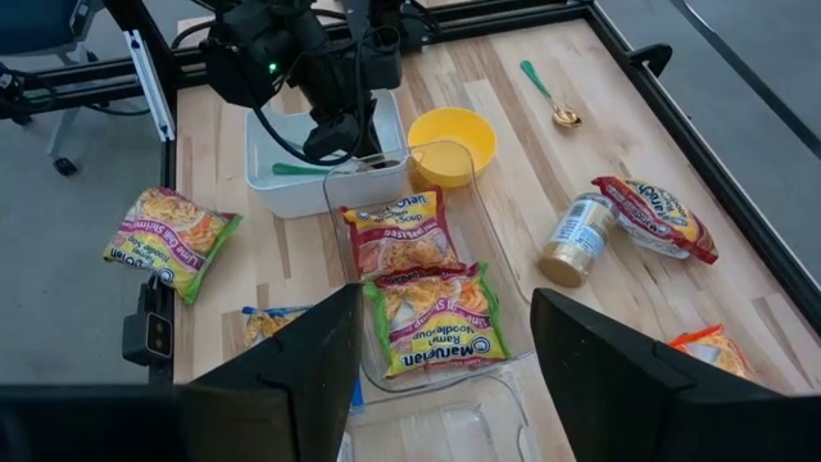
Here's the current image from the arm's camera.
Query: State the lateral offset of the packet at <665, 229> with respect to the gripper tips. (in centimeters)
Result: 27.3 centimeters right to line up with the packet at <665, 229>.
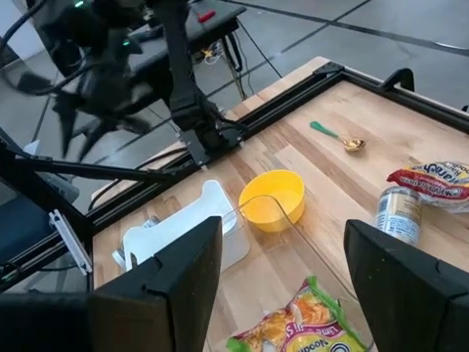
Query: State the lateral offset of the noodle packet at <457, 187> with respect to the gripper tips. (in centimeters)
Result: 24.5 centimeters right to line up with the noodle packet at <457, 187>.
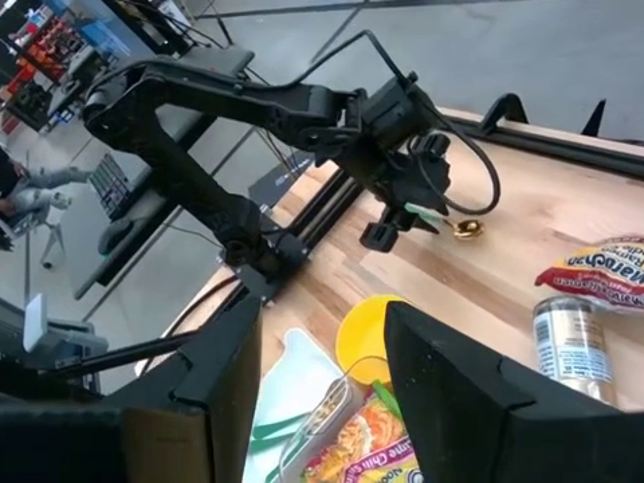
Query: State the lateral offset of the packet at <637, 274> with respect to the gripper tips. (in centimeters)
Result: 31.4 centimeters right to line up with the packet at <637, 274>.
